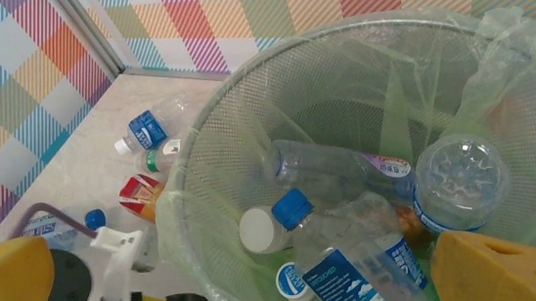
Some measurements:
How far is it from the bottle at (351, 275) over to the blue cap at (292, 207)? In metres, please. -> roughly 0.065 m
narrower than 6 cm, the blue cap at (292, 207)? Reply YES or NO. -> YES
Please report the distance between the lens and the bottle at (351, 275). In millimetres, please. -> roughly 271 mm
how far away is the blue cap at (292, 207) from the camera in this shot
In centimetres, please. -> roughly 30.8 cm
